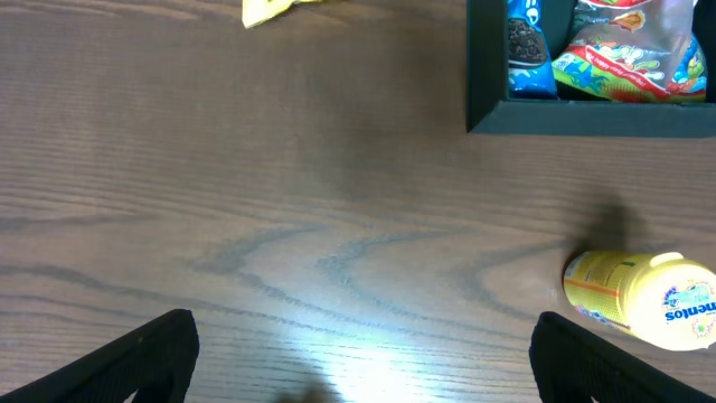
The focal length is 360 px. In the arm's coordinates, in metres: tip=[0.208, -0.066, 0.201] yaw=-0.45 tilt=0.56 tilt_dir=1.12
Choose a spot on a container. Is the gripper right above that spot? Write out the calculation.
Container: pixel (644, 292)
Where the gripper would land: (359, 267)
Offset right in the image ≈ 0.170 m
Offset up in the image ≈ -0.008 m
Image right, in the arm's axes = (cos(yaw), sin(yaw)) = (cos(-0.45), sin(-0.45)) = (0.900, -0.435)
Image up, in the arm's axes = (-sin(yaw), cos(yaw)) = (0.435, 0.900)
Move = offset right * image right + offset up * image up = 0.170 * (0.900, -0.435) + (-0.008) * (0.435, 0.900) = (0.150, -0.081) m
Goal = tip + move = (0.208, -0.066) + (0.150, -0.081) = (0.358, -0.147) m
Length of the move = sqrt(0.150^2 + (-0.081)^2) = 0.170 m
Lined up (within 0.02 m)? 0.170 >= 0.02, so no
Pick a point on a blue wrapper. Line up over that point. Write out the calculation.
Blue wrapper: pixel (530, 77)
Where the gripper would land: (359, 267)
Offset right in the image ≈ 0.122 m
Offset up in the image ≈ 0.139 m
Image right, in the arm's axes = (cos(yaw), sin(yaw)) = (cos(-0.45), sin(-0.45)) = (0.900, -0.435)
Image up, in the arm's axes = (-sin(yaw), cos(yaw)) = (0.435, 0.900)
Move = offset right * image right + offset up * image up = 0.122 * (0.900, -0.435) + 0.139 * (0.435, 0.900) = (0.170, 0.072) m
Goal = tip + move = (0.208, -0.066) + (0.170, 0.072) = (0.378, 0.006) m
Length of the move = sqrt(0.170^2 + 0.072^2) = 0.185 m
Lined up already (within 0.02 m)? 0.185 >= 0.02, so no
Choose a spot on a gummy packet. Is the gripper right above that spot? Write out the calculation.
Gummy packet: pixel (632, 59)
Where the gripper would land: (359, 267)
Offset right in the image ≈ 0.203 m
Offset up in the image ≈ 0.158 m
Image right, in the arm's axes = (cos(yaw), sin(yaw)) = (cos(-0.45), sin(-0.45)) = (0.900, -0.435)
Image up, in the arm's axes = (-sin(yaw), cos(yaw)) = (0.435, 0.900)
Move = offset right * image right + offset up * image up = 0.203 * (0.900, -0.435) + 0.158 * (0.435, 0.900) = (0.251, 0.054) m
Goal = tip + move = (0.208, -0.066) + (0.251, 0.054) = (0.459, -0.012) m
Length of the move = sqrt(0.251^2 + 0.054^2) = 0.257 m
Lined up (within 0.02 m)? 0.257 >= 0.02, so no
